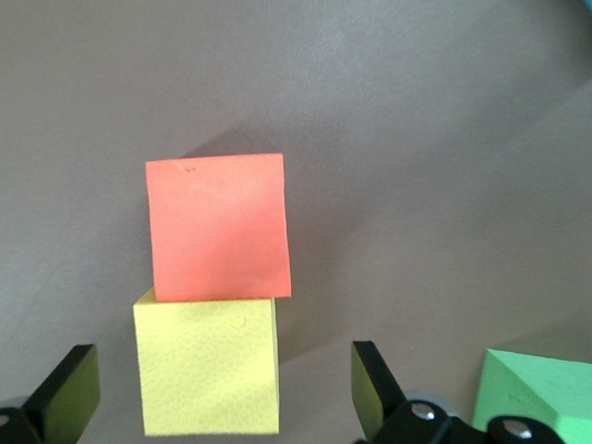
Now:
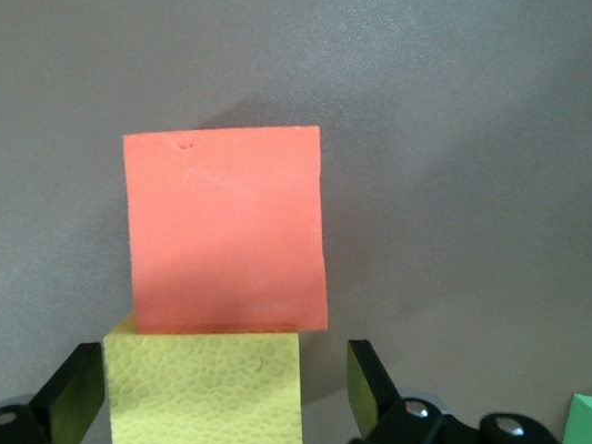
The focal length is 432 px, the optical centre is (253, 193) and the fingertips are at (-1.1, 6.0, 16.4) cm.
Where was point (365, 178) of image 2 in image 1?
[326, 186]
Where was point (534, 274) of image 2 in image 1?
[456, 258]
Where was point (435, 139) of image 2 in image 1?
[379, 156]
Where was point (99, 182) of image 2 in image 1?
[120, 192]
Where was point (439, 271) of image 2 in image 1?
[383, 256]
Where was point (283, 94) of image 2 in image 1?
[262, 123]
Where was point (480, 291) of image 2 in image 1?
[415, 271]
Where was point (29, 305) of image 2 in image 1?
[65, 289]
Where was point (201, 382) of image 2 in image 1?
[202, 335]
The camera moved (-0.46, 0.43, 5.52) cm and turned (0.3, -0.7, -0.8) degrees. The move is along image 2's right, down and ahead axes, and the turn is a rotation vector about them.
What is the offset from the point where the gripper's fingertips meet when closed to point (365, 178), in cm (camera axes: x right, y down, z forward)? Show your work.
Same point in image 1: (326, 186)
Lens distortion: small
Without the rotation = (326, 186) rotated by (-0.3, 0.7, 0.8) degrees = (332, 189)
Shift in x = 332 - 365 = -33 px
Pixels from centre = 332 - 253 = 79 px
Depth = (focal length * move right - pixels from centre * move ahead) / shift = (432 * (-0.46) - 79 * 5.52) / (-33) = (-198.72 - 436.08) / (-33) = -634.8 / (-33) = 19.2 cm
Right of the camera = (x - centre x) * depth / focal length = (365 - 253) * 19.2 / 432 = 5.0 cm
Down from the camera = (y - centre y) * depth / focal length = (178 - 193) * 19.2 / 432 = -0.7 cm
Offset = (right, down, depth) - fingertips = (5.0, -0.7, 19.2) - (-1.1, 6.0, 16.4) = (6.1, -6.7, 2.8) cm
Between the fingers? no
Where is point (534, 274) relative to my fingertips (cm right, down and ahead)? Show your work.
Same point in image 1: (456, 258)
Lens distortion: small
Without the rotation = (456, 258) rotated by (-0.3, 0.7, 0.8) degrees = (462, 264)
Shift in x = 462 - 534 = -72 px
Pixels from centre = 462 - 253 = 209 px
Depth = (focal length * move right - pixels from centre * move ahead) / shift = (432 * (-0.46) - 209 * 5.52) / (-72) = (-198.72 - 1153.68) / (-72) = -1352.4 / (-72) = 18.8 cm
Right of the camera ≈ 12.4 cm
Down from the camera ≈ 3.6 cm
Offset = (right, down, depth) - fingertips = (12.4, 3.6, 18.8) - (-1.1, 6.0, 16.4) = (13.5, -2.4, 2.4) cm
Between the fingers? no
